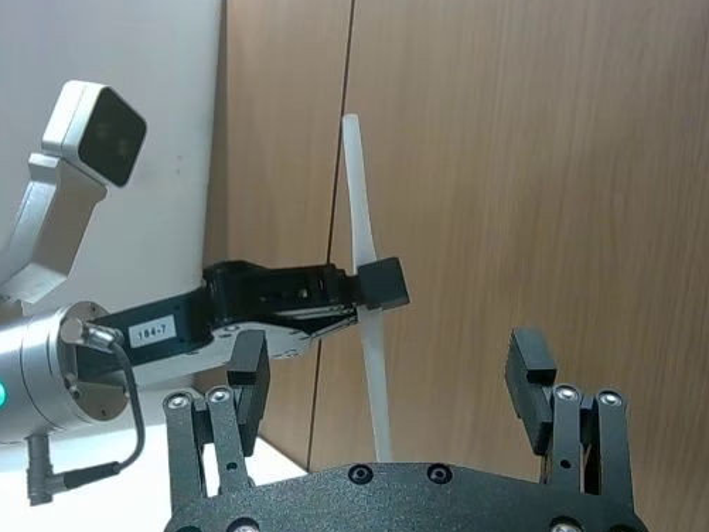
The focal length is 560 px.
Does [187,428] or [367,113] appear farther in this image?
[367,113]

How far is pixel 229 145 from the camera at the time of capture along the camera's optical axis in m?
0.863

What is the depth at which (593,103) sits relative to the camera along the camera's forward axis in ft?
1.326

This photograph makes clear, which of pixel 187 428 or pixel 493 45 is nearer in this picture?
pixel 187 428

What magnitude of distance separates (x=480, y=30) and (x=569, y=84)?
0.356 feet

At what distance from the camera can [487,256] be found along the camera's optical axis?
474 mm

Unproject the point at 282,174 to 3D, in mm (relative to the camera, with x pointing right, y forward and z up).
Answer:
(-95, 738, 120)

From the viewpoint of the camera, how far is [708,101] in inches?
13.68

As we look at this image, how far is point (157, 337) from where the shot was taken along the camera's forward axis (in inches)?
10.49

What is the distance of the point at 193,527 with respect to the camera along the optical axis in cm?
11.4

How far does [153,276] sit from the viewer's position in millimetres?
879

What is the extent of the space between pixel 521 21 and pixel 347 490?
437 millimetres

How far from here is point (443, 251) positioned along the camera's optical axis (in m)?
0.514

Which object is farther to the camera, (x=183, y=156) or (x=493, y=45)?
(x=183, y=156)

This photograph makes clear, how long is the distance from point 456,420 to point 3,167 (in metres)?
0.664

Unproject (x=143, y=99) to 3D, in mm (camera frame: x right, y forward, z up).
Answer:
(-313, 831, 246)

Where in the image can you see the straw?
[375,371]
